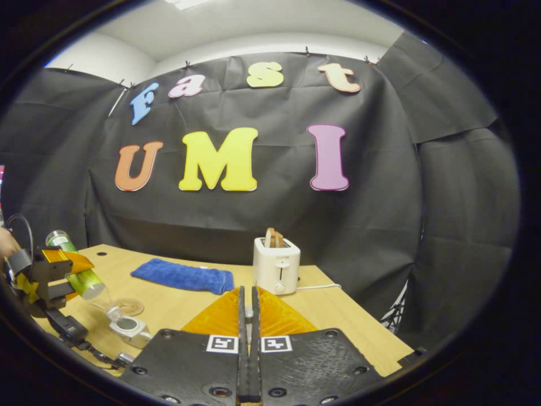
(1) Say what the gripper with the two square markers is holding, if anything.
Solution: The gripper isn't holding anything.
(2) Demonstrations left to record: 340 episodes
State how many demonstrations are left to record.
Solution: 340 episodes
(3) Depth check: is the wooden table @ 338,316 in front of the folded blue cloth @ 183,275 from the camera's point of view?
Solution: Yes.
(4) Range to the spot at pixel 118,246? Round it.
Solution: 73 cm.
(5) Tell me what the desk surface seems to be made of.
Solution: It seems to be made of light-coloured wood.
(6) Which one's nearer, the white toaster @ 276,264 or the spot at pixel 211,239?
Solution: The white toaster @ 276,264.
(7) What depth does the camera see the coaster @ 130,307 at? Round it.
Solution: 28 cm.
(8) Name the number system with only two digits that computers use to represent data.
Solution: Binary
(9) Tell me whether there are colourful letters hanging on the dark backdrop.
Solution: Yes, colourful letters are hanging on the dark backdrop.
